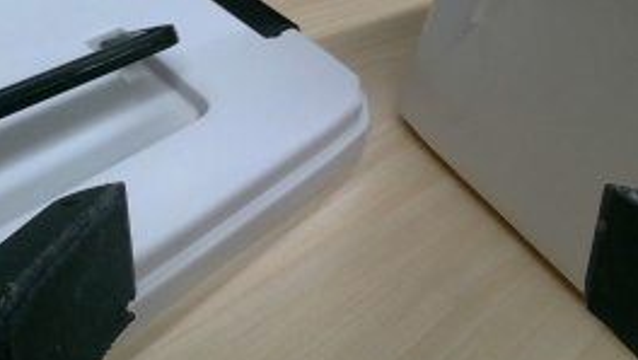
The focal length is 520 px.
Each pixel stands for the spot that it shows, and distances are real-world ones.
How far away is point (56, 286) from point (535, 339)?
16.7cm

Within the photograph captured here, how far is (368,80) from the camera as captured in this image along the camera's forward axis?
261mm

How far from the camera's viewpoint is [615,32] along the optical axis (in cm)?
14.6

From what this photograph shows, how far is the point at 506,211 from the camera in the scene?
0.21m

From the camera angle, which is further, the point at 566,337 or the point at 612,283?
the point at 566,337

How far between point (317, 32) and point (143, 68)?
0.11m

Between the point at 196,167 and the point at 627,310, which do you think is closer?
the point at 627,310

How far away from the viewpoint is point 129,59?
16.8 centimetres

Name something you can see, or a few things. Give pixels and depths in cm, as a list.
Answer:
- white box wall [636, 109]: 15.1 cm

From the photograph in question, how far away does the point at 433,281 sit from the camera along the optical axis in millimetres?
194

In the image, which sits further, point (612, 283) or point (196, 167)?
point (196, 167)

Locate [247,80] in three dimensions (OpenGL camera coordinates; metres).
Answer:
(-0.027, 0.038, -0.200)

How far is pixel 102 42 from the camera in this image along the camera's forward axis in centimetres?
20.0

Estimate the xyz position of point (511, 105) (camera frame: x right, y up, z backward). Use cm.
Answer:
(6.8, 2.7, -18.7)

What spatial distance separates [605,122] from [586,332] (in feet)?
0.26

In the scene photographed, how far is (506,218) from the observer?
0.21 metres

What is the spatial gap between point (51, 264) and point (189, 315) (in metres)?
0.11

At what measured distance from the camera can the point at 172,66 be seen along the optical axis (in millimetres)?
198
